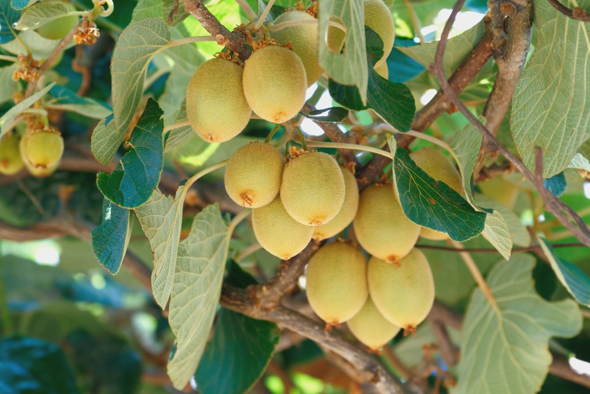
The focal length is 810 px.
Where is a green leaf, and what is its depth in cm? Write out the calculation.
Location: (196, 292)
Endpoints: (178, 387), (212, 205)
Span in the image = √((212 - 178)² + (387 - 205)²) = 185 px
Physical span ≈ 14.2 cm
Depth = focal length × physical span / span in the image = 810 × 14.2 / 185 = 62.2 cm
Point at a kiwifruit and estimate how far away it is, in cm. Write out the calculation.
Location: (438, 173)
Endpoints: (435, 150), (440, 240)
Span in the image = √((440 - 435)² + (240 - 150)²) = 90 px
Physical span ≈ 6.7 cm
Depth = focal length × physical span / span in the image = 810 × 6.7 / 90 = 60.3 cm
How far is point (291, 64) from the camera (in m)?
0.502
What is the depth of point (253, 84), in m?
0.501
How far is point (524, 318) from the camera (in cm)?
74.5
